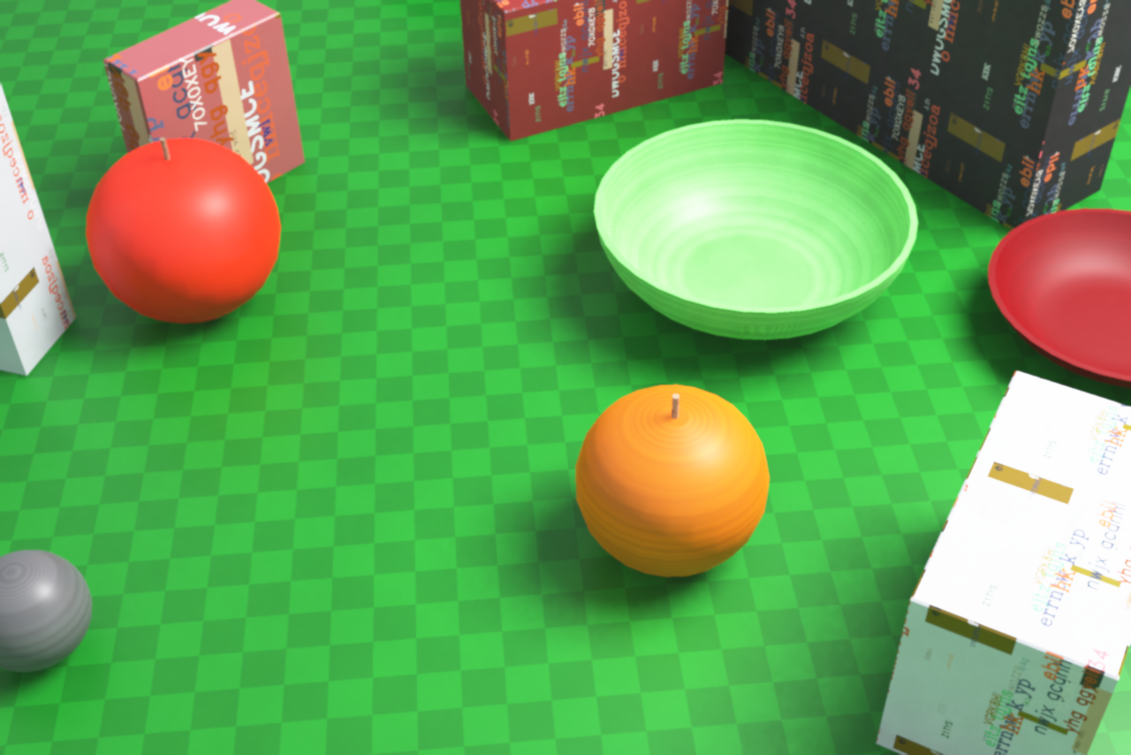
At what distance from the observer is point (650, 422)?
515 millimetres

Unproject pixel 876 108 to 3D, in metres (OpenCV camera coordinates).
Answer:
(0.159, -0.138, 0.739)

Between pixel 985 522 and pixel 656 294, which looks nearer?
pixel 985 522

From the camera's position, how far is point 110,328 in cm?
65.6

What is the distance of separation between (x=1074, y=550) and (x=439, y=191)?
1.268 ft

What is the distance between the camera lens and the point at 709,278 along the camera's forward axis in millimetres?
669

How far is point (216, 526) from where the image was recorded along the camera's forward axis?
56.8 cm

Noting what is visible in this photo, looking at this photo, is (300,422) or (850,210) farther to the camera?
(850,210)

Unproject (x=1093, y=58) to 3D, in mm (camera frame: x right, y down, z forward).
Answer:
(236, -142, 645)

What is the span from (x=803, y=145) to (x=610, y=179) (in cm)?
10.1

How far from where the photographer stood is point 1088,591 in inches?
17.26

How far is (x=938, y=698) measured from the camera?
1.511ft

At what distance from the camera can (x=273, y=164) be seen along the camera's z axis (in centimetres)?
73.3

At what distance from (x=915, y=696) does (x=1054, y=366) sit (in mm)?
220

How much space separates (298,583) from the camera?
1.793ft

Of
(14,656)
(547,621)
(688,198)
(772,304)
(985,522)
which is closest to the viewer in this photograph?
(985,522)

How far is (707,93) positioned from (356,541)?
357 millimetres
